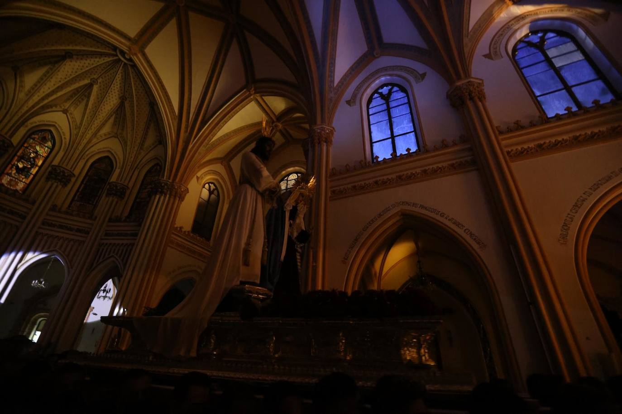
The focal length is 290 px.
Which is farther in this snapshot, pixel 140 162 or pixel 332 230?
pixel 140 162

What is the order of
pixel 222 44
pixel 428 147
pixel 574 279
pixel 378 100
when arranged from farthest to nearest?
1. pixel 222 44
2. pixel 378 100
3. pixel 428 147
4. pixel 574 279

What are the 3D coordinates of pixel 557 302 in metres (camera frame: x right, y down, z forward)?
(3.15, 1.22, 3.71)

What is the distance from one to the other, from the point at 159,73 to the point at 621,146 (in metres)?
12.1

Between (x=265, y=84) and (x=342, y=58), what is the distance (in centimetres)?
298

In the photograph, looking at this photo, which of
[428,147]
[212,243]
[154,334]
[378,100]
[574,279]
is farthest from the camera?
[212,243]

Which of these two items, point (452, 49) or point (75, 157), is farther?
point (75, 157)

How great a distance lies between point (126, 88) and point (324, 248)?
429 inches

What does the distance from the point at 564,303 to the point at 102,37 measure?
507 inches

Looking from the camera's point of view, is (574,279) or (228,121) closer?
(574,279)

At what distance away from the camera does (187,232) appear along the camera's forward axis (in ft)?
34.3

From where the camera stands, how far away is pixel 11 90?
9570 mm

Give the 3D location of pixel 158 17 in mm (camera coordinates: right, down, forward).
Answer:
(-4742, -5887, 8992)

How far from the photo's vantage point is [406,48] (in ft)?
26.9

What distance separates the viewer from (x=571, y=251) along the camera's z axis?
13.6ft

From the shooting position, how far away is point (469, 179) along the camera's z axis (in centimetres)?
543

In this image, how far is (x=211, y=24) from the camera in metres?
9.35

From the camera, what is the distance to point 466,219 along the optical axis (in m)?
5.09

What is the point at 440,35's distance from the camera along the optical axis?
7512 millimetres

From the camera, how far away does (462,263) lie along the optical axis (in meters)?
7.88

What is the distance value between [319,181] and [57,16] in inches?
341

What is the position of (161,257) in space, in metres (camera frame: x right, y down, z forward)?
(-4.71, 1.60, 9.16)

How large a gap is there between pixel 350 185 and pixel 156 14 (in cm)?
823
